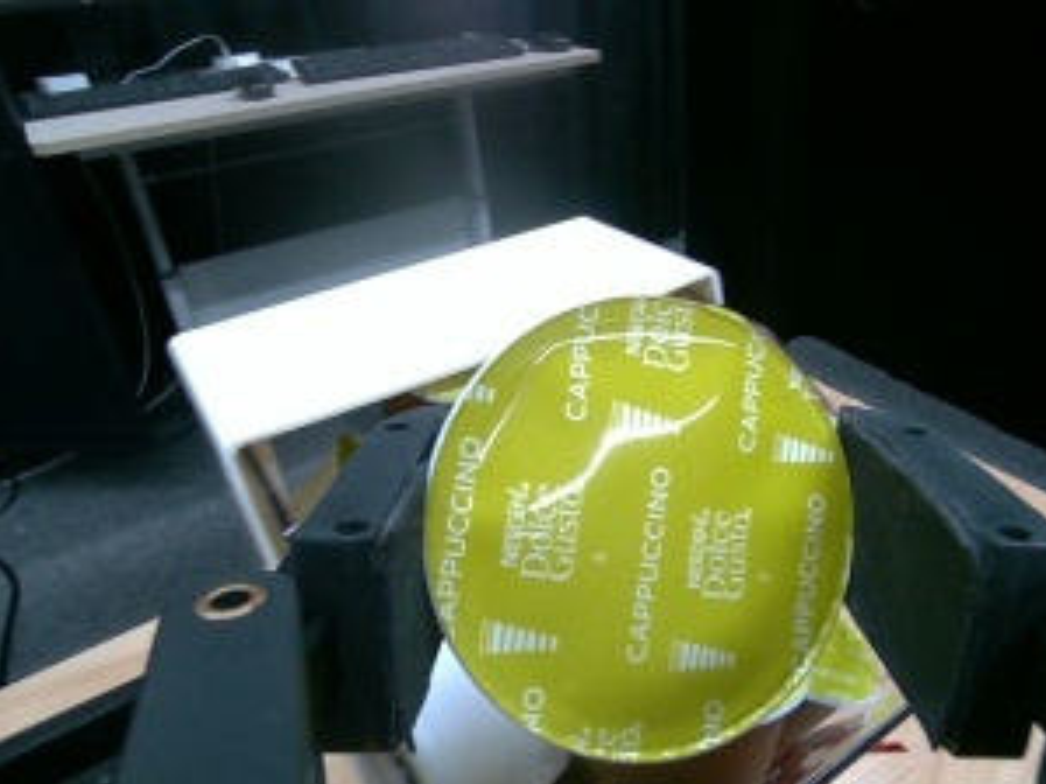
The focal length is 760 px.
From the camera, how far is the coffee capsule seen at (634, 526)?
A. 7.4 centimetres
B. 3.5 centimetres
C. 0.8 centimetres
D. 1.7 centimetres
A
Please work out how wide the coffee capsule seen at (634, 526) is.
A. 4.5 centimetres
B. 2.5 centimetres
A
